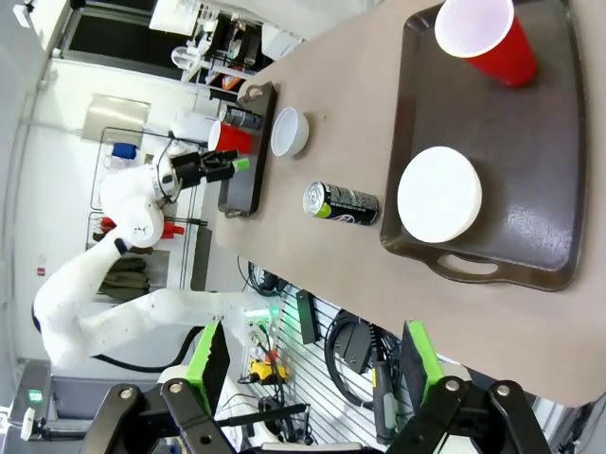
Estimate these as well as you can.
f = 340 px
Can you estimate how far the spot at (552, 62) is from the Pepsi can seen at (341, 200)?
Approximately 34.7 cm
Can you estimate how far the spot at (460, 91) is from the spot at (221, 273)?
Approximately 373.2 cm
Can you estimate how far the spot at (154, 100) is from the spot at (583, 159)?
Approximately 486.7 cm
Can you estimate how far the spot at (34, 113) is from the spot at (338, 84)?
Approximately 473.1 cm
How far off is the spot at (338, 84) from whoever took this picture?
Approximately 65.8 cm
